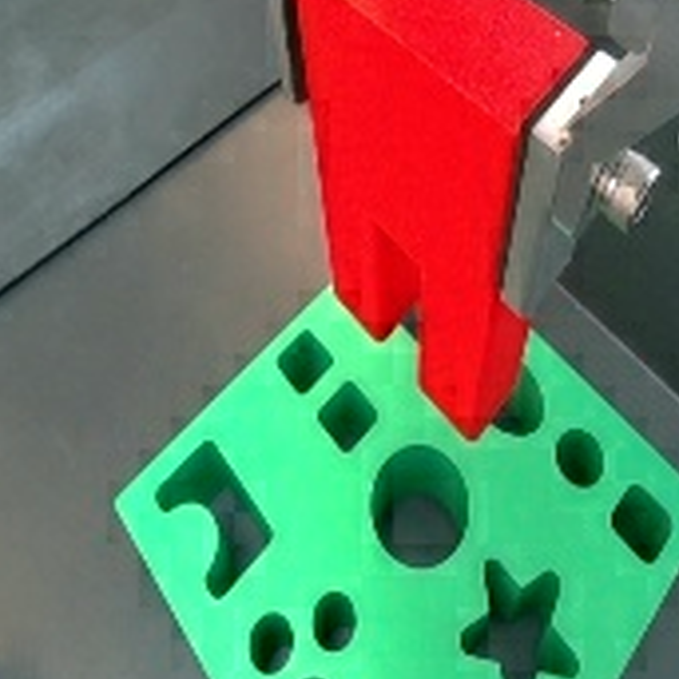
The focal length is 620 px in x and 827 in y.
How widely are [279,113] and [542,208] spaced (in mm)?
469

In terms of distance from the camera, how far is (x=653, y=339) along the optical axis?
0.41 m

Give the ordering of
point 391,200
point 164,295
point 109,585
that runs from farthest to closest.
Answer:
point 164,295 > point 109,585 > point 391,200

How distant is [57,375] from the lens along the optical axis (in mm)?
453

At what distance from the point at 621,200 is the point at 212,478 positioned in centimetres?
32.1

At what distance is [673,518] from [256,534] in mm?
237

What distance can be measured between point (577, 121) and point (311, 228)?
40.0 cm

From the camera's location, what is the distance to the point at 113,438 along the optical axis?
428 mm

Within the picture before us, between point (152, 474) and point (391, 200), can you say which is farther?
point (152, 474)

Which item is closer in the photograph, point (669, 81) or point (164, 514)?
point (669, 81)

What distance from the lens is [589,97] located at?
10.1 cm

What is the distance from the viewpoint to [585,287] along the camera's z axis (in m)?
0.43

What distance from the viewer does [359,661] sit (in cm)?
30.7

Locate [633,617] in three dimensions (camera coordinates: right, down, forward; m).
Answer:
(0.146, 0.104, 0.303)

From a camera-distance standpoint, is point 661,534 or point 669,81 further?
point 661,534

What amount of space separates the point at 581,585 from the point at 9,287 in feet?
1.42

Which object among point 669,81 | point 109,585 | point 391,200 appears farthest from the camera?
point 109,585

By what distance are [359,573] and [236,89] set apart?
1.169ft

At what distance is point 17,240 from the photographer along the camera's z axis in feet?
1.59

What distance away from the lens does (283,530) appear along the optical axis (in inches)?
13.35

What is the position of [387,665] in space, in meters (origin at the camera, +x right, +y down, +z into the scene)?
(0.024, 0.118, 0.306)

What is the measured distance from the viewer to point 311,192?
0.51 m

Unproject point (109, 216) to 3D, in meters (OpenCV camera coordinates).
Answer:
(-0.187, -0.076, 0.513)
